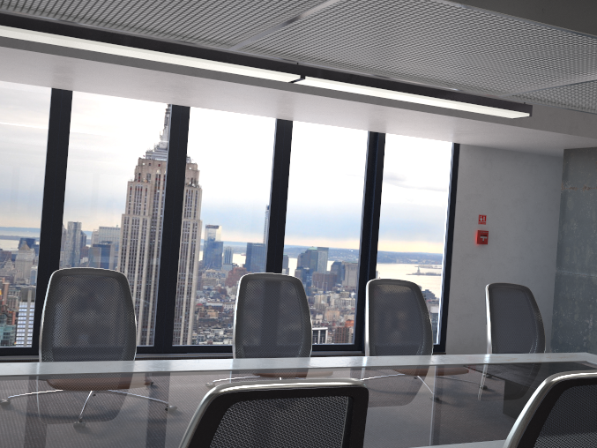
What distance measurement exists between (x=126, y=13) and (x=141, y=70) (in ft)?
8.82

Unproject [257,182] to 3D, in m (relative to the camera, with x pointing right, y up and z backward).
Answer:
(-0.43, 0.45, -8.38)

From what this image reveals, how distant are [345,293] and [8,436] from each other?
646cm

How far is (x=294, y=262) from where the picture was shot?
8584 mm

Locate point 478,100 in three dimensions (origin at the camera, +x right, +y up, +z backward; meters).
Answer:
(1.37, 0.93, -5.86)

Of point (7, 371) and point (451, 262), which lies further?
point (451, 262)

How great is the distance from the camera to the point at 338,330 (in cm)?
885

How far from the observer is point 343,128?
878 cm

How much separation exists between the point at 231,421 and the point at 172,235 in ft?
20.8

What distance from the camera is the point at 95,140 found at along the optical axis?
302 inches

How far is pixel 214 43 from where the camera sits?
146 inches

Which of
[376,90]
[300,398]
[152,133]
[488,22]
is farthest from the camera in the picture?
[152,133]

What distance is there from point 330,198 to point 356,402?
22.9ft

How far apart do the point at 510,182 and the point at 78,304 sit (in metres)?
6.78

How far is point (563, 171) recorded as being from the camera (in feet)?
29.2

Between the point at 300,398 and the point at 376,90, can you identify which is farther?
the point at 376,90

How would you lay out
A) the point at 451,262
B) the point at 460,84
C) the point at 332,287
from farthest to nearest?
the point at 451,262, the point at 332,287, the point at 460,84

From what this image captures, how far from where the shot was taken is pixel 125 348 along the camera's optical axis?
13.7ft

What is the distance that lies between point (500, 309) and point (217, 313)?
3710 millimetres

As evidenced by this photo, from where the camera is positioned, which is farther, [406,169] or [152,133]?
[406,169]

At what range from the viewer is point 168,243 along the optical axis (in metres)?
7.99

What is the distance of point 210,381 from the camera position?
3.58m

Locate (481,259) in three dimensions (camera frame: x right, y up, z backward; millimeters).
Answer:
(2260, -440, -9538)
